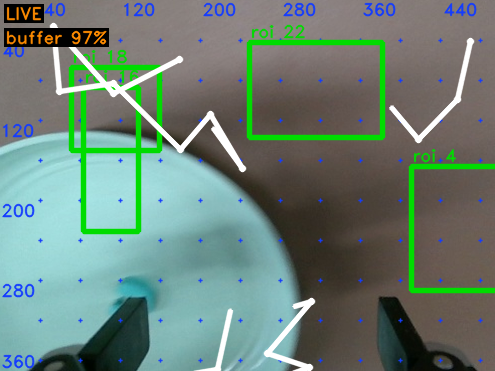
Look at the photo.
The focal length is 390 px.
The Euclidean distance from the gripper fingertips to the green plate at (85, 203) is 11 cm.
